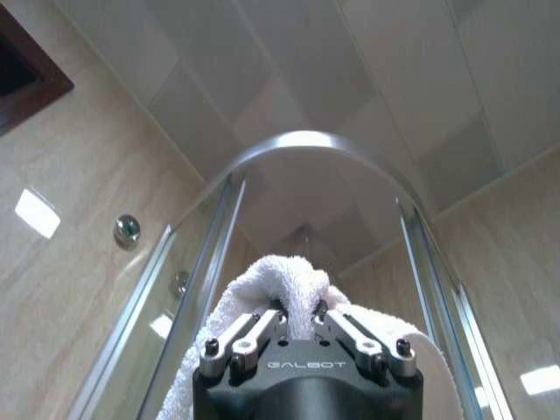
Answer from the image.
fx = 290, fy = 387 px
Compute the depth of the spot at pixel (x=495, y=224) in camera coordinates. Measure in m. 1.176 m
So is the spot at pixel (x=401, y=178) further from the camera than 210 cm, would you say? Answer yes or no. No
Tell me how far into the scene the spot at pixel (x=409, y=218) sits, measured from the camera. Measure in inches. 37.5 in
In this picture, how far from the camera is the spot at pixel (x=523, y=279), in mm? 1005 mm
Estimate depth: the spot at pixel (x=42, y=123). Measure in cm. 95.6 cm
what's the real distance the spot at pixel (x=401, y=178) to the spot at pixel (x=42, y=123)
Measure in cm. 120.7 cm
